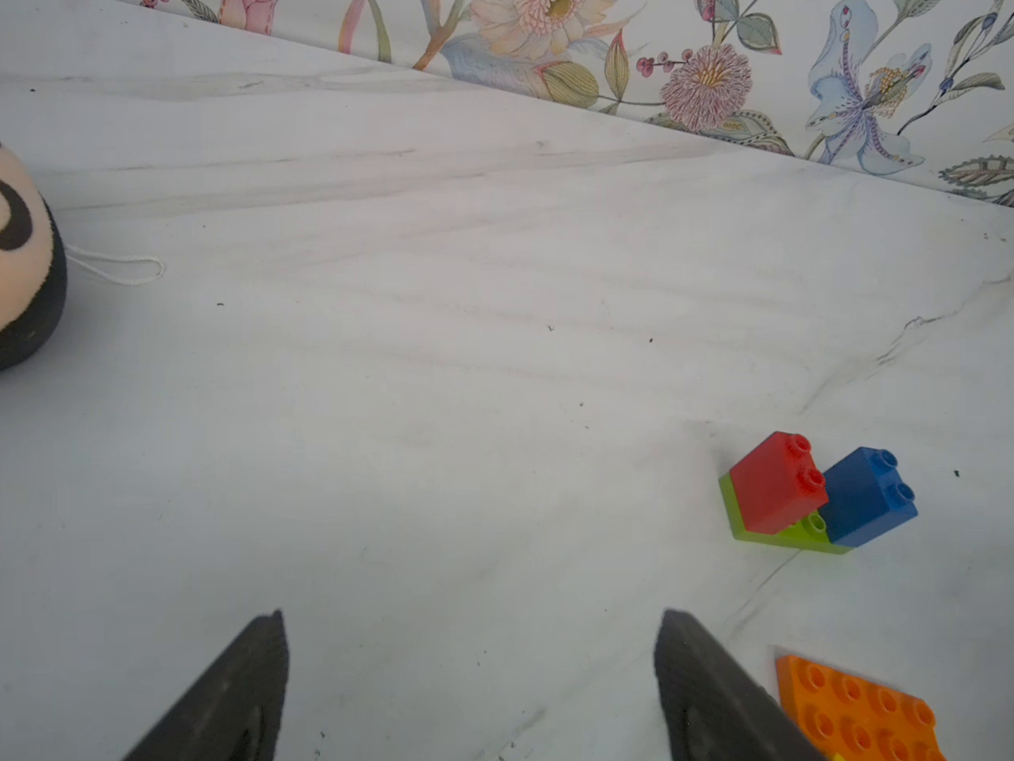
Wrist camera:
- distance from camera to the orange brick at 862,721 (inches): 9
